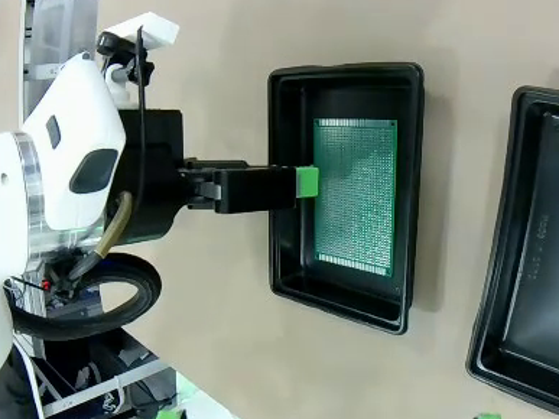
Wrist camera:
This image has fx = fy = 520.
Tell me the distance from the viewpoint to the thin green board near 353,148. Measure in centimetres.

I'd estimate 39.3 cm.

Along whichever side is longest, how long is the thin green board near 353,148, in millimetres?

About 119 mm, I think.

